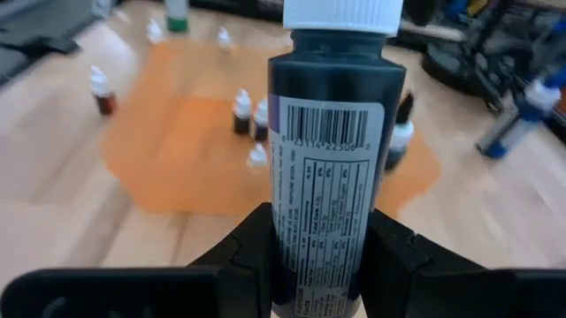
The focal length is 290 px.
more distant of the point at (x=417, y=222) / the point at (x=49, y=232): The point at (x=417, y=222).
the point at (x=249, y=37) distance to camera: 20 in.
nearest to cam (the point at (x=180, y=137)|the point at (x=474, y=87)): The point at (x=180, y=137).
